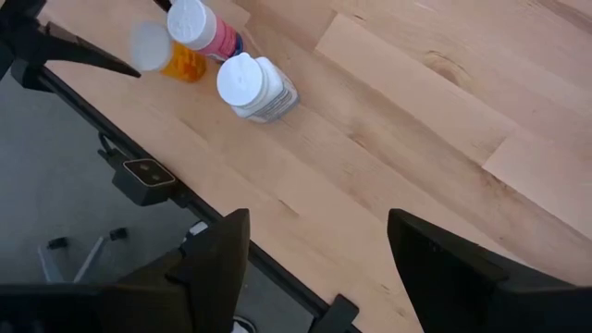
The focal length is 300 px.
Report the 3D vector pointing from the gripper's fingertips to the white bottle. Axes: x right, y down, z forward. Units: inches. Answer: (-1.6, -3.2, 4.7)
